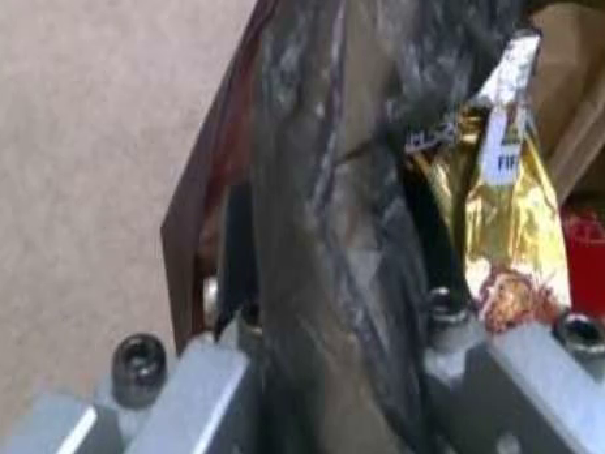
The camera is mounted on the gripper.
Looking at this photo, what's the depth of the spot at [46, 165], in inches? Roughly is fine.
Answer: Maybe 21 inches.
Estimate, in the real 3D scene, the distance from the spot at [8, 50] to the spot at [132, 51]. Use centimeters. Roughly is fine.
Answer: 12 centimeters
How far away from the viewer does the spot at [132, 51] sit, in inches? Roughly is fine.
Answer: The spot at [132, 51] sits about 23 inches away.
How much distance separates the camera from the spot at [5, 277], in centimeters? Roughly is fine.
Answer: Roughly 48 centimeters from the viewpoint.
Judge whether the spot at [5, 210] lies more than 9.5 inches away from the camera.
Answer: Yes
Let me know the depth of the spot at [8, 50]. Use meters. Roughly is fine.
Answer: 0.58 meters, roughly.
